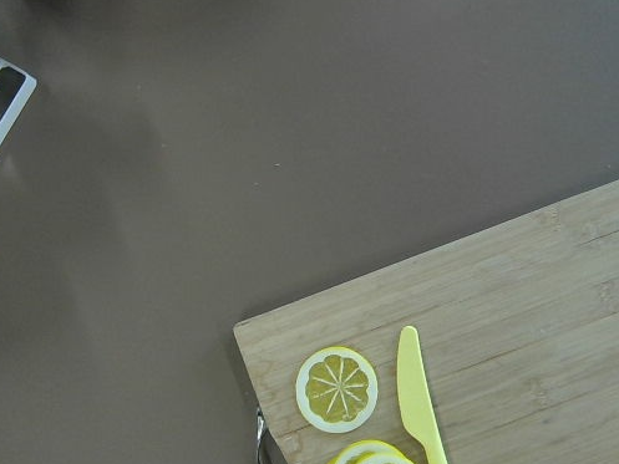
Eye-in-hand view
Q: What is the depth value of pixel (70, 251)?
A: 44.7 cm.
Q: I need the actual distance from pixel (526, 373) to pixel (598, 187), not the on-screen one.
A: 14.6 cm.
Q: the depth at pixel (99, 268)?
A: 44.5 cm.
